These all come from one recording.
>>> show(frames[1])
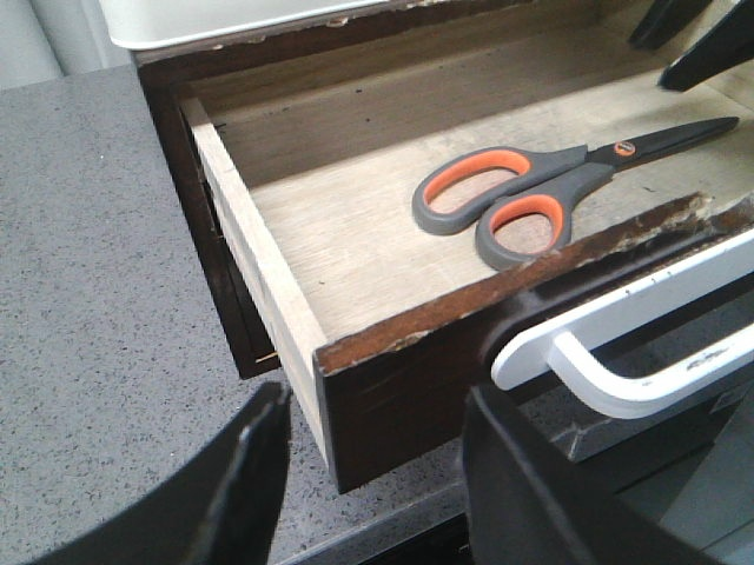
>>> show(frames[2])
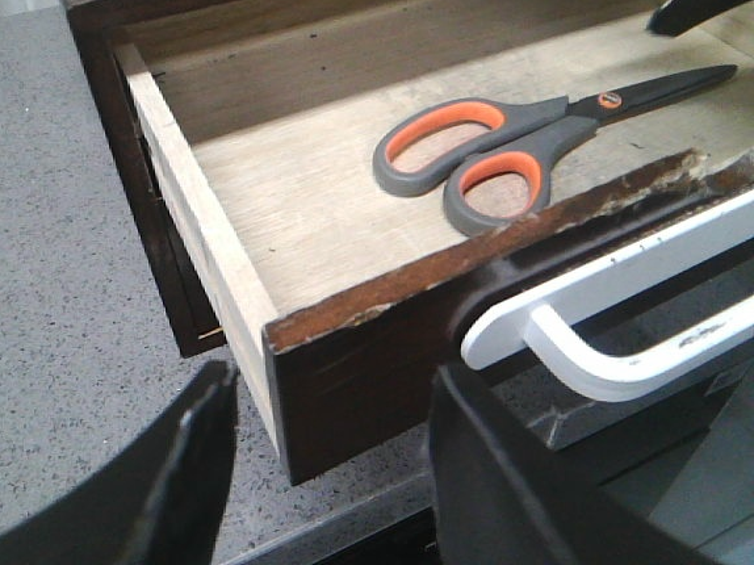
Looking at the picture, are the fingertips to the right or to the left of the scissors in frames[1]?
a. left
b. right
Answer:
a. left
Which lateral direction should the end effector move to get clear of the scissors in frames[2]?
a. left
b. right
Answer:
a. left
